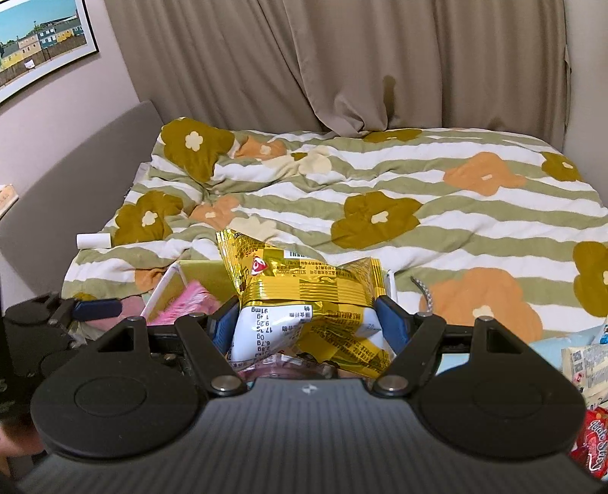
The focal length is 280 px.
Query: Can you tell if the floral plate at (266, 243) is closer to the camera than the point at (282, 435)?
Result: I can't find the floral plate in this picture.
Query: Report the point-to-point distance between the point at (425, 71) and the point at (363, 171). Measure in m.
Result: Approx. 0.541 m.
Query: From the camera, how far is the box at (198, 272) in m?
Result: Approx. 0.308 m.
